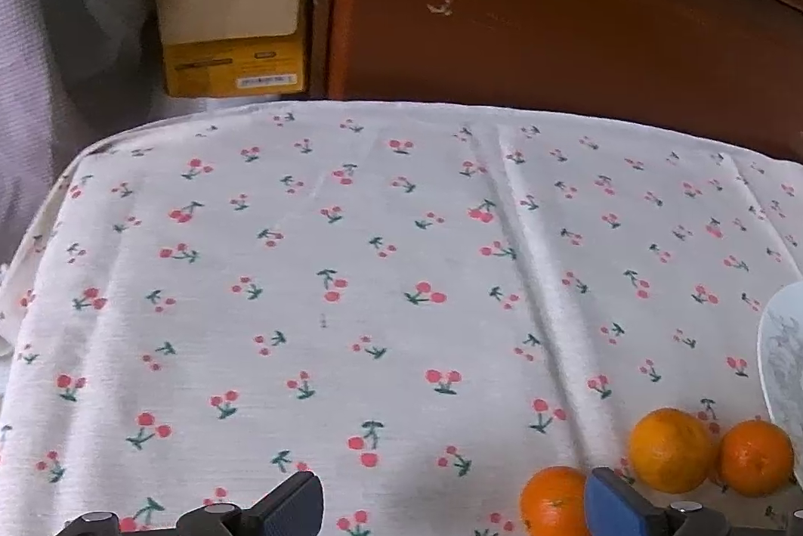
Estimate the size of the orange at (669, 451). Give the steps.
Real size: about 3.1 cm
Edge pixels: (652, 487), (689, 414)
Size in the image = sqrt((689 - 652)^2 + (487 - 414)^2) = 82 px
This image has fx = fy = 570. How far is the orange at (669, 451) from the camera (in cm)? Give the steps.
Distance from the camera = focal length * real size / size in the image = 570 * 3.1 / 82 = 21.5 cm
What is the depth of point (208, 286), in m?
0.232
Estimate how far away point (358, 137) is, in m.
0.311
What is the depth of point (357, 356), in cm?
22.7
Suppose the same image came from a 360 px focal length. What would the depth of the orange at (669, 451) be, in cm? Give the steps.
Distance from the camera = focal length * real size / size in the image = 360 * 3.1 / 82 = 13.6 cm
